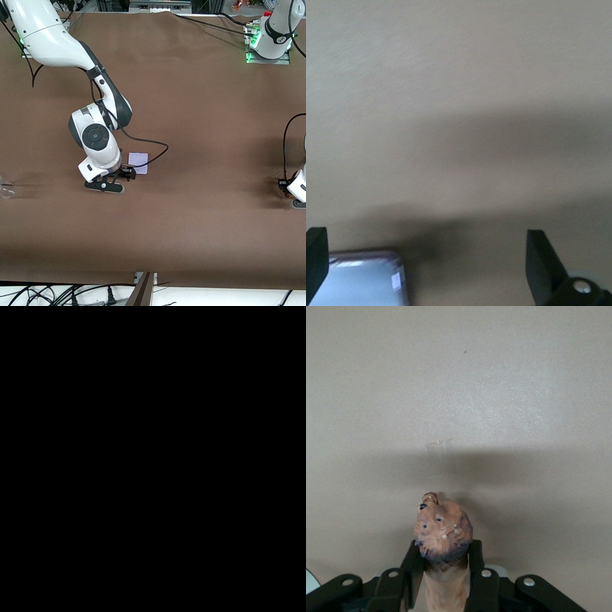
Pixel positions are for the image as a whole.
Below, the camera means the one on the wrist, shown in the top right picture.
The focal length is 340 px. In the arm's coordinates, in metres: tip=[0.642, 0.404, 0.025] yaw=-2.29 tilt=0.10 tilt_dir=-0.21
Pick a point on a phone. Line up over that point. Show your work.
Phone: at (357, 289)
Going straight down, the gripper lands at: (435, 221)
Offset right in the picture ≈ -0.040 m
Offset up in the picture ≈ -0.031 m
Picture right, in the arm's axes = (cos(yaw), sin(yaw)) = (cos(-2.29), sin(-2.29)) = (-0.659, -0.752)
Picture up, in the arm's axes = (-sin(yaw), cos(yaw)) = (0.752, -0.659)
Move = offset right × picture right + offset up × picture up = -0.040 × (-0.659, -0.752) + (-0.031) × (0.752, -0.659) = (0.003, 0.051) m
Target = tip + move = (0.642, 0.404) + (0.003, 0.051) = (0.645, 0.455) m
Distance to move = √(0.003² + 0.051²) = 0.051 m
Already lined up (within 0.02 m)? 0.051 ≥ 0.02, so no
